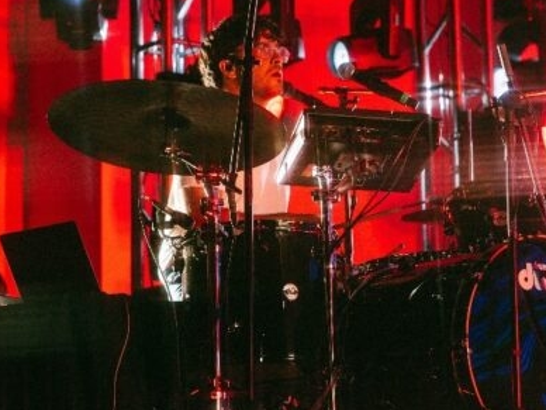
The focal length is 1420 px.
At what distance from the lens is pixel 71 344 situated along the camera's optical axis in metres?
4.76

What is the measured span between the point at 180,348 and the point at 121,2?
12.0 ft

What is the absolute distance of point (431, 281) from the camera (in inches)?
201

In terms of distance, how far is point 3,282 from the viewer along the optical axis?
24.7 ft

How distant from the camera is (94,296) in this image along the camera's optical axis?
186 inches

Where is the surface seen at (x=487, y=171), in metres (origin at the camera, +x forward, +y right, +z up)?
(5.36, 0.82, 0.13)

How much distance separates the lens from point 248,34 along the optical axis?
4034 mm

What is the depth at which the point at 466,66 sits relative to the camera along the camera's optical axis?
8.77 meters

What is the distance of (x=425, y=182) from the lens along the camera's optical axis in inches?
310

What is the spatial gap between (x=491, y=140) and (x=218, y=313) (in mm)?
1485

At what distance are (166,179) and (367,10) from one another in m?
1.97

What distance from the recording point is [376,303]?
5253 millimetres

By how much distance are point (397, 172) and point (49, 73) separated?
379cm

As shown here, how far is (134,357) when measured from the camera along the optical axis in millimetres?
4811

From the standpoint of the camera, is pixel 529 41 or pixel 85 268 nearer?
pixel 85 268

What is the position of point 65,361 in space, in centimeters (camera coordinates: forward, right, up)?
(478, -69, -52)

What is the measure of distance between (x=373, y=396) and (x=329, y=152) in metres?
0.96

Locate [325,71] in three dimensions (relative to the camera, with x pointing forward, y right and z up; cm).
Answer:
(883, 33, 83)

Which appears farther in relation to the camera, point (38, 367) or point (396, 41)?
point (396, 41)

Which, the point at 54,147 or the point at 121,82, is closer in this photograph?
the point at 121,82

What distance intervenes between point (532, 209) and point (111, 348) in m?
1.77
